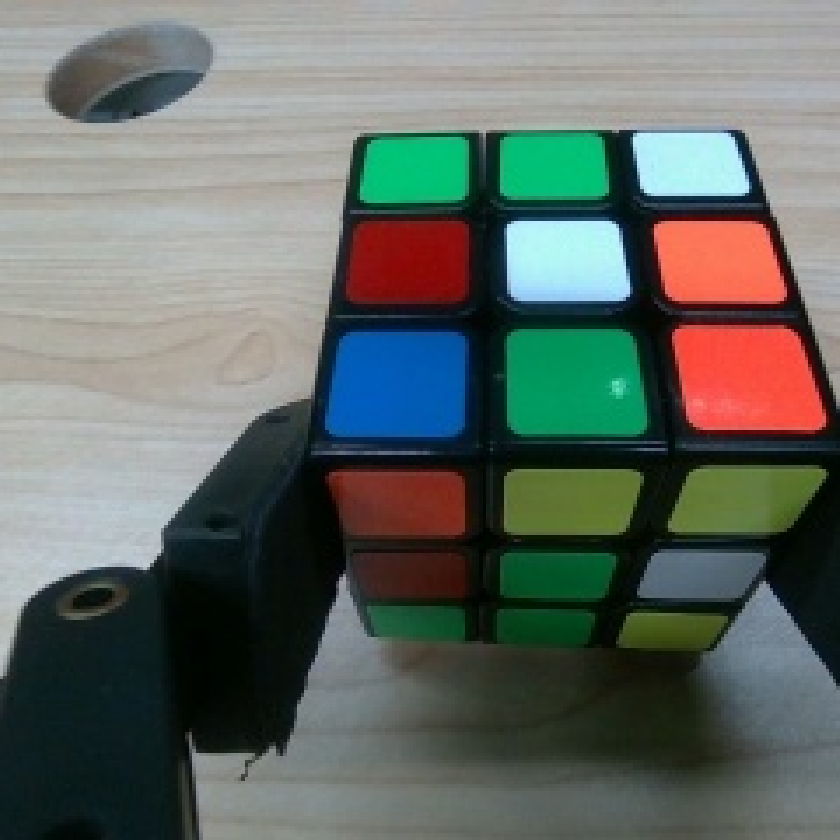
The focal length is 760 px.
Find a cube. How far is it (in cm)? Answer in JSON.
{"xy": [579, 432], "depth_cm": 7.4}
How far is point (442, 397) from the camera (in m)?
0.08
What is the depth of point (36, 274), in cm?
18.2
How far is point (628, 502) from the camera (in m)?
0.08
